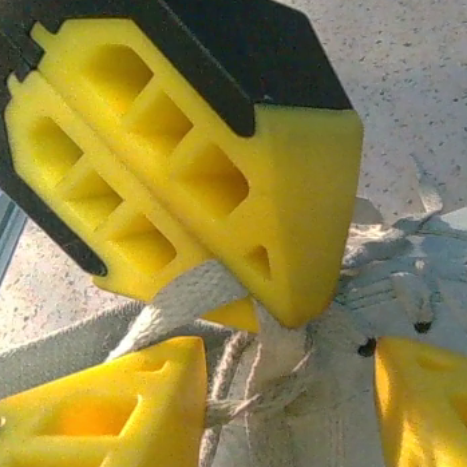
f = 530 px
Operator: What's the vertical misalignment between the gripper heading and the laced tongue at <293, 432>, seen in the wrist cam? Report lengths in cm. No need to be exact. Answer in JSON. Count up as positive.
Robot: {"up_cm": -2}
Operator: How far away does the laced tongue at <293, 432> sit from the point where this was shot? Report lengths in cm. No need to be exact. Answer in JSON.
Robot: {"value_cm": 11}
